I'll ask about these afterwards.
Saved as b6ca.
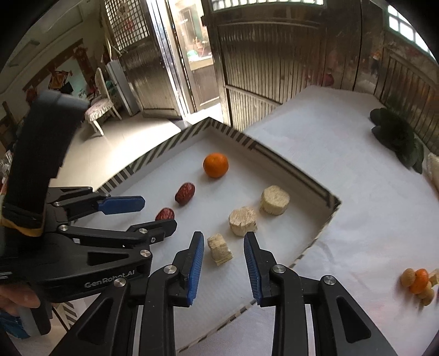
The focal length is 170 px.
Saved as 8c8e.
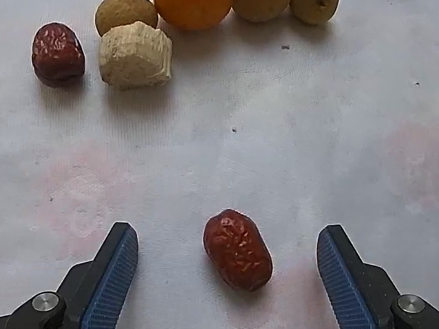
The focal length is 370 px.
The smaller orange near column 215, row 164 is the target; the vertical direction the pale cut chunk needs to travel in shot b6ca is up.
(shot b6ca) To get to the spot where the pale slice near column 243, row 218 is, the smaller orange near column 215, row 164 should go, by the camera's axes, 3cm to the right, 6cm down and 4cm back.
